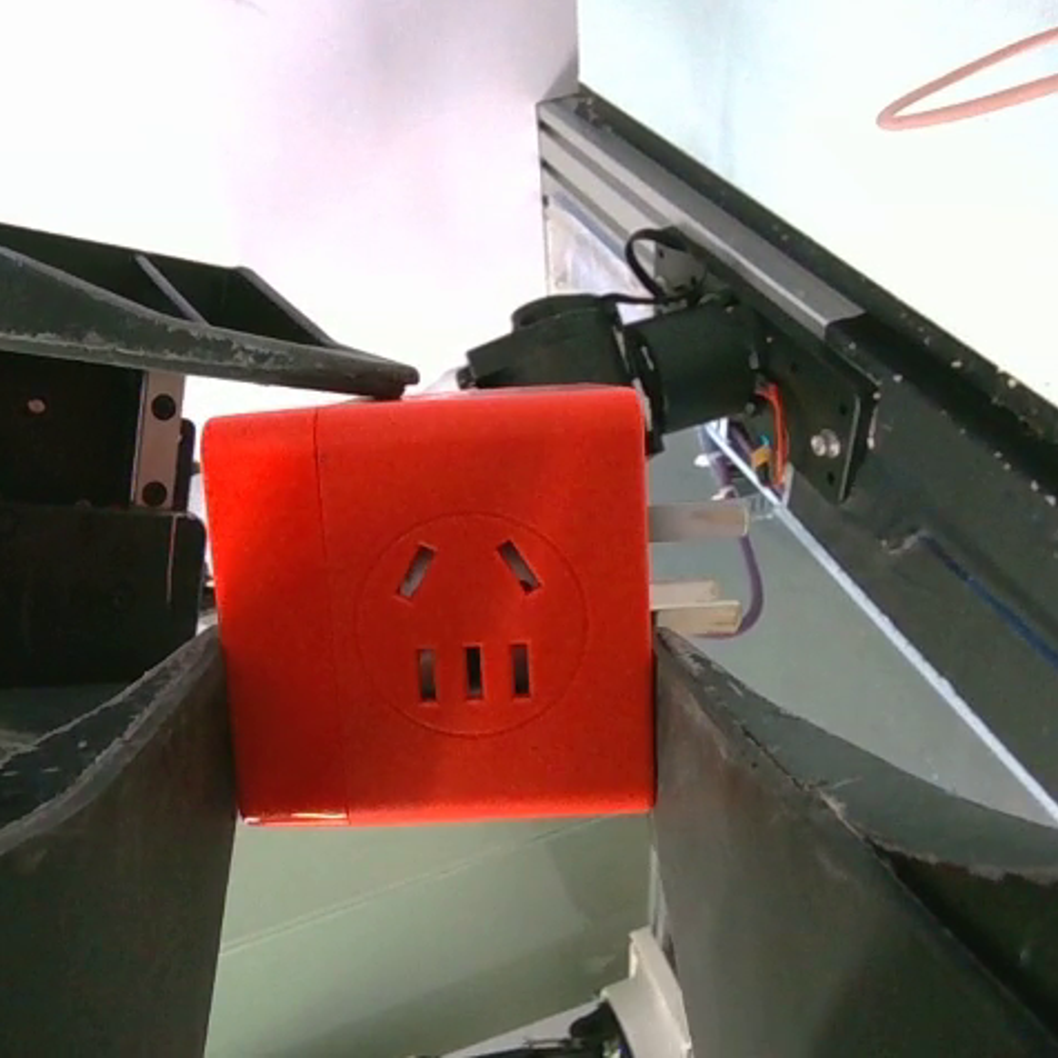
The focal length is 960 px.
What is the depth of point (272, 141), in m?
0.681
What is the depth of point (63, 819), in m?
0.075
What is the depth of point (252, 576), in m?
0.126
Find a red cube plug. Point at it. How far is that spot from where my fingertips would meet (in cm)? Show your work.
Where the fingertips would meet: pixel (444, 638), depth ≈ 14.9 cm
Red cube plug: pixel (430, 534), depth ≈ 12.4 cm
Ahead = object depth - fingertip depth = 12.4 - 14.9 = -2.5 cm
Right of the fingertips ≈ -0.2 cm
Down from the fingertips ≈ -1.6 cm
Total distance = √(ahead² + right² + down²) = √((-2.5)² + (-0.2)² + (-1.6)²) = 3.0 cm
